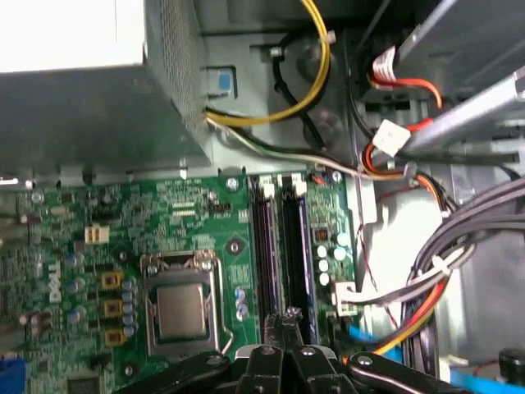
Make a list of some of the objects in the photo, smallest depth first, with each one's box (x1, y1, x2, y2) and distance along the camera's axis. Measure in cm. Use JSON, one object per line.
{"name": "white cable connector", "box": [372, 120, 411, 158], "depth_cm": 15.7}
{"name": "red cable", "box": [369, 74, 442, 109], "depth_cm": 16.9}
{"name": "yellow cable", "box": [374, 306, 435, 355], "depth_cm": 17.1}
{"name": "red cable", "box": [408, 278, 448, 326], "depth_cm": 17.3}
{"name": "yellow cable", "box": [206, 0, 330, 127], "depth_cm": 17.5}
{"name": "blue cable", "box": [349, 326, 403, 363], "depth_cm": 18.2}
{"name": "green motherboard", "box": [0, 172, 354, 394], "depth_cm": 21.6}

